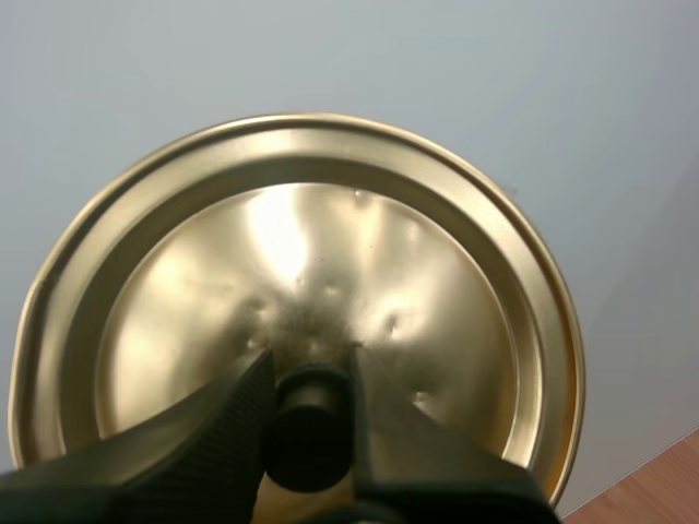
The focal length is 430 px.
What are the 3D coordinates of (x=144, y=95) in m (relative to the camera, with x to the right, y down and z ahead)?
(-0.139, -0.108, 0.275)

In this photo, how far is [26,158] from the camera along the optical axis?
0.893 feet

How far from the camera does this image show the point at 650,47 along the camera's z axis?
339 millimetres

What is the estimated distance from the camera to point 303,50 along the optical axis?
286 millimetres

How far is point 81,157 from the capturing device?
27.9 cm

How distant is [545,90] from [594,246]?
0.155m

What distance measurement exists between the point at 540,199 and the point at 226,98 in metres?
0.261

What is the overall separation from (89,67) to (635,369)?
589 millimetres

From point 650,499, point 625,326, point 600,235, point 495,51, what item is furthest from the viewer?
point 650,499

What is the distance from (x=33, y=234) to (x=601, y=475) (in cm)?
67.0

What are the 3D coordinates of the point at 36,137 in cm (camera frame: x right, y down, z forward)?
(-20.6, -8.0, 27.0)

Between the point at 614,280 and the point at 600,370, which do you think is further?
the point at 600,370

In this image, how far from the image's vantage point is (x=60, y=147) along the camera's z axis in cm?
27.5

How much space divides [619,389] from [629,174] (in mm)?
261

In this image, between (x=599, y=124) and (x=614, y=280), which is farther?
(x=614, y=280)

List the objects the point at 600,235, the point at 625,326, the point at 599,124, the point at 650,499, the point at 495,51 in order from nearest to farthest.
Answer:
the point at 495,51 → the point at 599,124 → the point at 600,235 → the point at 625,326 → the point at 650,499

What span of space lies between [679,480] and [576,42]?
54.6 cm

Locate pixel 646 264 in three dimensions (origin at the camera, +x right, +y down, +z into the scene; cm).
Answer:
(29.0, 0.4, 42.2)

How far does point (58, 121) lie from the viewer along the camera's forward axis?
0.271 m

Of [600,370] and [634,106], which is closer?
[634,106]

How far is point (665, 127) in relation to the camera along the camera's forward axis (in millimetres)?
368

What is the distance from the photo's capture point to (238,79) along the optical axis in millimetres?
284

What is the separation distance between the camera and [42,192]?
28.1 cm
